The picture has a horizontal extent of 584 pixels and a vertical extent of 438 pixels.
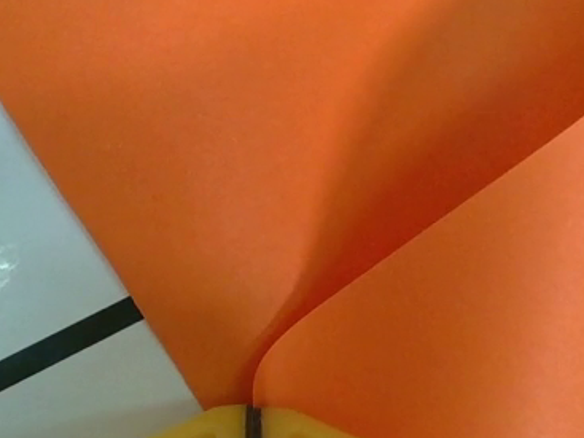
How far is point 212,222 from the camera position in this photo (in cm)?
9.3

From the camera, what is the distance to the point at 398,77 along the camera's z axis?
0.330 ft

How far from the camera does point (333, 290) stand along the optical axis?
99 mm

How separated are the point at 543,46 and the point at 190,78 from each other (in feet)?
0.195

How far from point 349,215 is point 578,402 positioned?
4.3 centimetres

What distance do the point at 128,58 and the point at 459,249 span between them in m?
0.056

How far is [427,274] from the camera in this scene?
96 mm

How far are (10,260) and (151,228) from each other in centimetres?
2.0

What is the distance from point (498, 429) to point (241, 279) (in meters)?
0.043

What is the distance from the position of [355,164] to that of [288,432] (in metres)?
0.041

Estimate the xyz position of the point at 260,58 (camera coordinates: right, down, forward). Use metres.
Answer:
(-0.005, -0.024, 0.094)

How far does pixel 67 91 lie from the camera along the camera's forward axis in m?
0.087

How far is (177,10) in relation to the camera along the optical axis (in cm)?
9.0

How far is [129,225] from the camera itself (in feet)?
0.295

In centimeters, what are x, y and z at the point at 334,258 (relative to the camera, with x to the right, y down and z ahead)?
(0.7, 0.6, 9.9)

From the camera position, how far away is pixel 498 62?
10.5cm

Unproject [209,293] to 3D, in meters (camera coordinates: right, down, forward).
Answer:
(-0.012, 0.011, 0.093)

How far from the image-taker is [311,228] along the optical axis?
97mm
